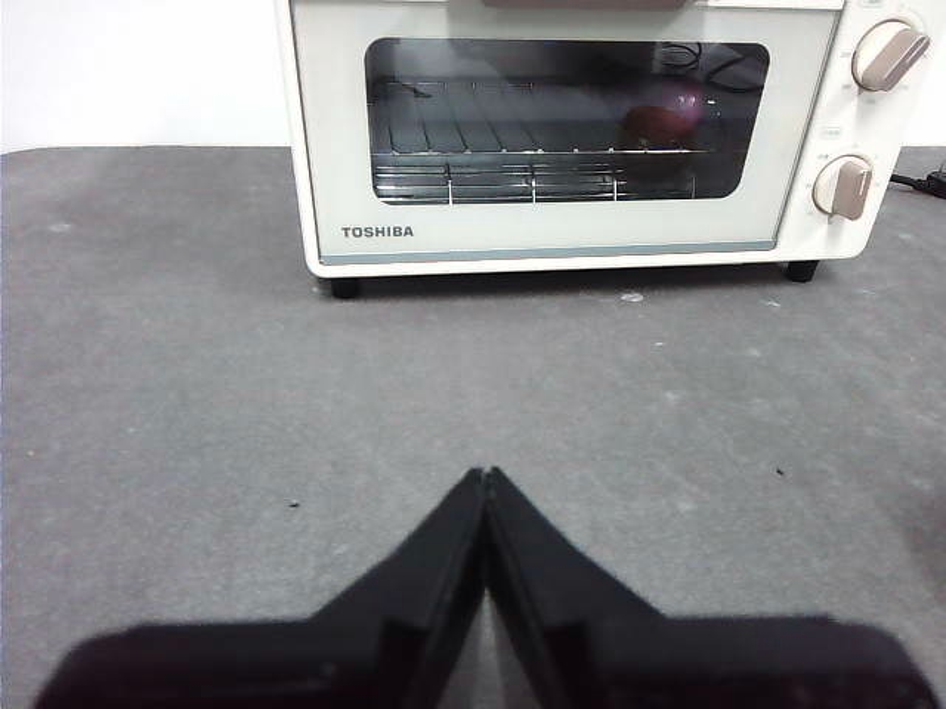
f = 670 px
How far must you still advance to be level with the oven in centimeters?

Approx. 30.4 centimeters

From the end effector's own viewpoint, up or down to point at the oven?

Up

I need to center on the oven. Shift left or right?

Right

